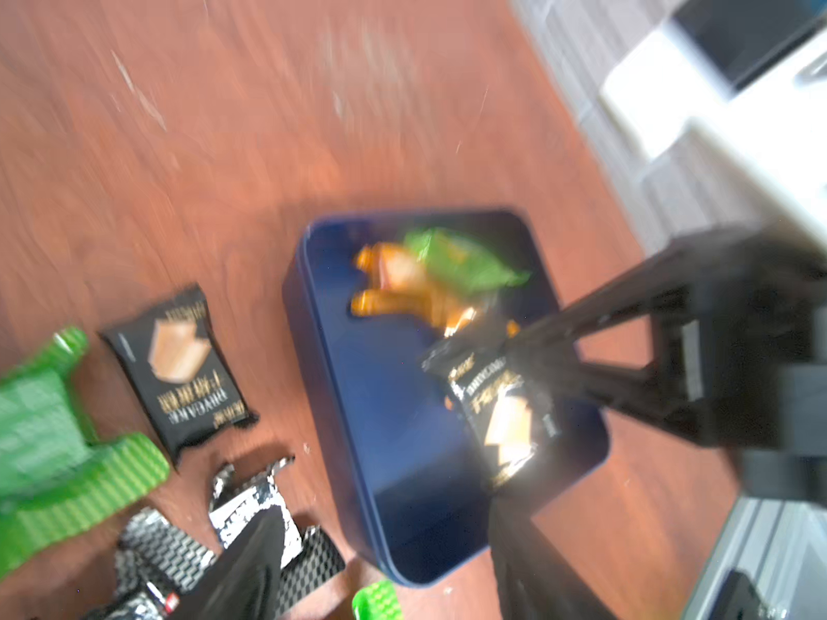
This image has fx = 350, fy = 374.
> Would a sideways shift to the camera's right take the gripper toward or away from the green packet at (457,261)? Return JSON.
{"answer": "toward"}
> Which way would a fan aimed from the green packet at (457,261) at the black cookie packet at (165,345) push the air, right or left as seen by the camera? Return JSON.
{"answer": "left"}
